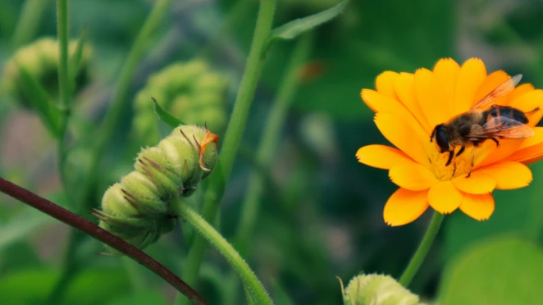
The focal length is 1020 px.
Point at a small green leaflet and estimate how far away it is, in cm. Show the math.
Pixel: (307, 23)
Endpoints: (267, 41), (349, 1)
Apparent size = √((349 - 267)² + (41 - 1)²) = 91 px
Physical size ≈ 1.2 cm
Distance = focal length · physical size / apparent size = 1020 · 1.2 / 91 = 13.5 cm
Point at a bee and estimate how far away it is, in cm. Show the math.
Pixel: (483, 125)
Endpoints: (437, 147), (538, 107)
Apparent size = √((538 - 437)² + (147 - 107)²) = 109 px
Physical size ≈ 1.6 cm
Distance = focal length · physical size / apparent size = 1020 · 1.6 / 109 = 15.0 cm
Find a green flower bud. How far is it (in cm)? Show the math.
Pixel: (158, 184)
Endpoints: (114, 232), (207, 130)
Apparent size = √((207 - 114)² + (232 - 130)²) = 138 px
Physical size ≈ 1.7 cm
Distance = focal length · physical size / apparent size = 1020 · 1.7 / 138 = 12.6 cm
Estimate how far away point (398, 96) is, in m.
0.13
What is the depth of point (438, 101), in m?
0.14
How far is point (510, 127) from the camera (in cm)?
13.8
